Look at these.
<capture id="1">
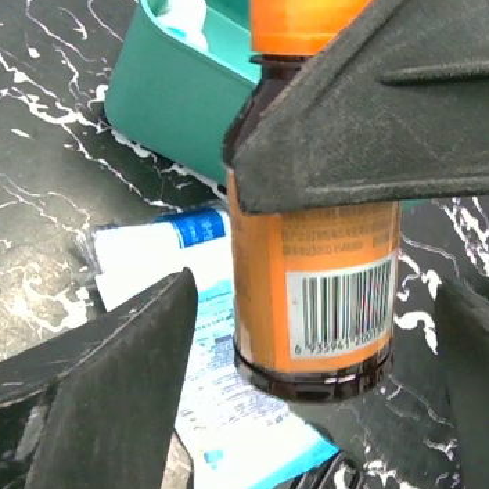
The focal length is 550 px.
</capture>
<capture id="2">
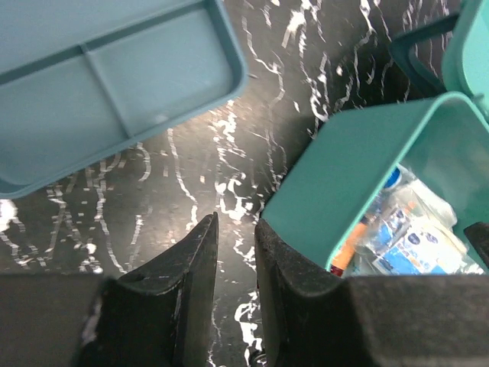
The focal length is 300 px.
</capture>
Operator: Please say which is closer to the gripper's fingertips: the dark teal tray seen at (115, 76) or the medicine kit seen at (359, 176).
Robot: the medicine kit
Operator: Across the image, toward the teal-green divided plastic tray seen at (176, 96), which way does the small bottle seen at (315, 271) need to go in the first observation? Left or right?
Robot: left
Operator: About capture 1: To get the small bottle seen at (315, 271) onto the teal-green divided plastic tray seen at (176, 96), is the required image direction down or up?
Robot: up
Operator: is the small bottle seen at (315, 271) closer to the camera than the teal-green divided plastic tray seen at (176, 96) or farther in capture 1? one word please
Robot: closer
